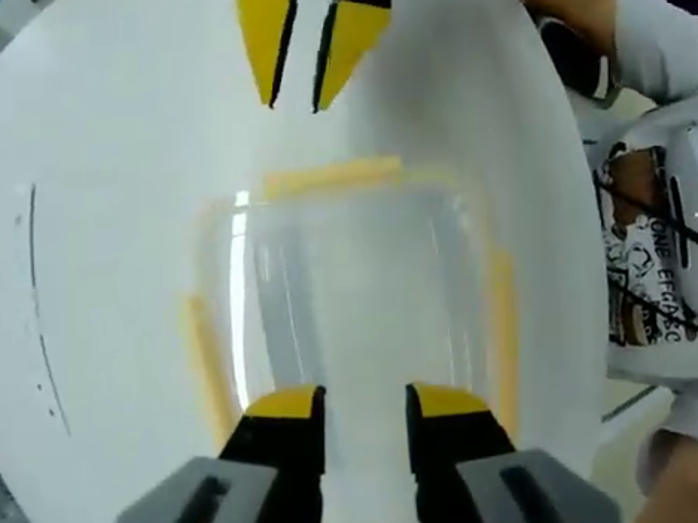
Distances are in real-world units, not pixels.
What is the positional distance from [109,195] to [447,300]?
11.41 inches

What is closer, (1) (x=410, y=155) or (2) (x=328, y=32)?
(2) (x=328, y=32)

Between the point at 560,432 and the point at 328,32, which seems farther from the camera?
the point at 560,432

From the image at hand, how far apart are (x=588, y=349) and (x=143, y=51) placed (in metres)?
0.503

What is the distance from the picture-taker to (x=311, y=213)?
0.207m

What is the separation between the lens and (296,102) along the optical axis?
0.209 m

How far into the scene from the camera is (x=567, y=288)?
201 millimetres

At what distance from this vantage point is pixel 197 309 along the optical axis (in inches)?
8.19

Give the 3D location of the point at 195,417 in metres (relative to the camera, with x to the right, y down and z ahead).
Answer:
(-0.123, 0.127, 0.209)

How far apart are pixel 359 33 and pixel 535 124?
0.608 feet

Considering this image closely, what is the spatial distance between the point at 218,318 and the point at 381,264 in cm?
12.1

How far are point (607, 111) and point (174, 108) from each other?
3.199ft

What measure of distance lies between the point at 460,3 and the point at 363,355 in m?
0.316

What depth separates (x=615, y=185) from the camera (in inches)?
9.15

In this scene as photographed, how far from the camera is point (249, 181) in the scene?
20.9 cm

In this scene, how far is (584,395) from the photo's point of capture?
19.9 cm

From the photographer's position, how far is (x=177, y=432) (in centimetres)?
20.9

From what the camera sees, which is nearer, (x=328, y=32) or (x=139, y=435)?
(x=328, y=32)

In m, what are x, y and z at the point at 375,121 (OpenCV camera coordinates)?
(0.019, -0.099, 0.206)

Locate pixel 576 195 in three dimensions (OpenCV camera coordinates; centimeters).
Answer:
(18.5, -5.0, 20.2)

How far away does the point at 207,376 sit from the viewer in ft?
0.681
